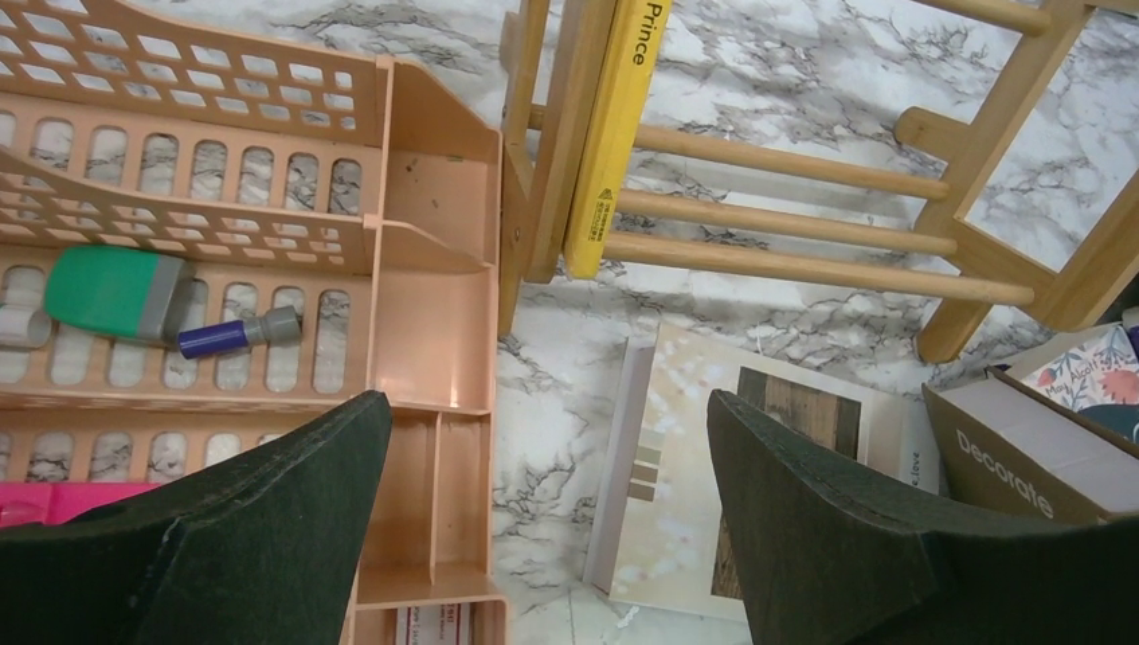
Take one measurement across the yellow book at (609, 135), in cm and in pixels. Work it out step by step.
Physical size ≈ 1.7 cm
Endpoints: (589, 131), (633, 141)
Size in the image = √((633 - 589)² + (141 - 131)²) = 45 px
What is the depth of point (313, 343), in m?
0.32
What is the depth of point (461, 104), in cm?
30.9
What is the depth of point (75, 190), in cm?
22.5
